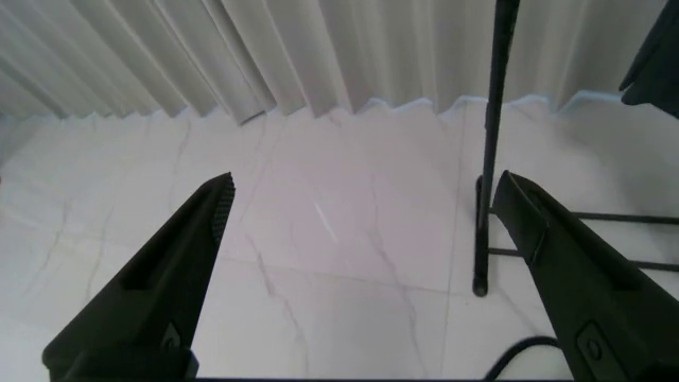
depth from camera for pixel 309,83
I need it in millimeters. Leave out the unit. 1473
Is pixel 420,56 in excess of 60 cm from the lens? yep
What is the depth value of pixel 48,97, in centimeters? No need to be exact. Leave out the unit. 207
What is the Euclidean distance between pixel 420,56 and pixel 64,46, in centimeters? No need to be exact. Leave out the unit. 169
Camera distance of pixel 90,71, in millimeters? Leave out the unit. 1777
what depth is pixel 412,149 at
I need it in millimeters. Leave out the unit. 1368
